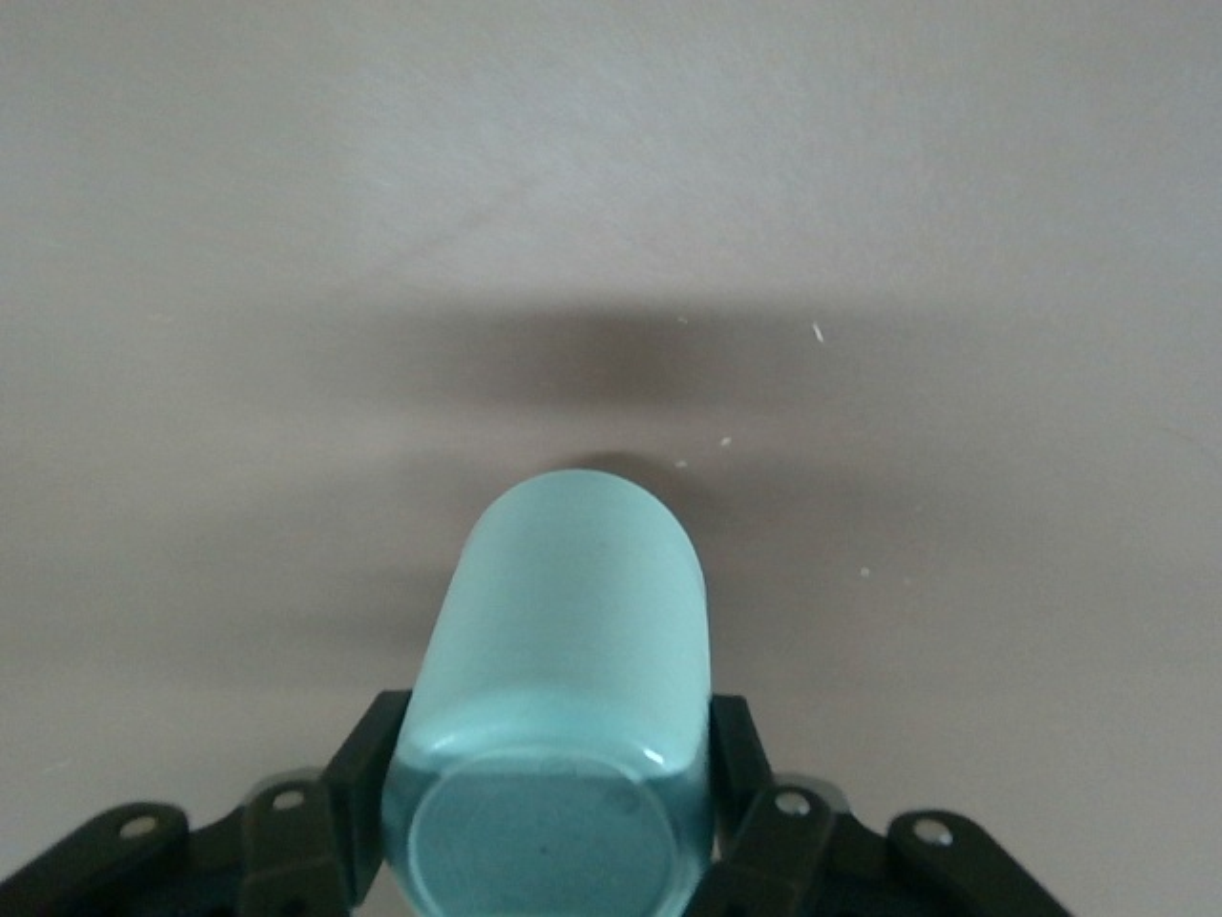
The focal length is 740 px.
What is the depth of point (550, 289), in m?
0.214
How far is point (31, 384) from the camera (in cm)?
22.5
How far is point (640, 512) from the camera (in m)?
0.183
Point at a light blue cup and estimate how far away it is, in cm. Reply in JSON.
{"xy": [545, 791], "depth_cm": 11.8}
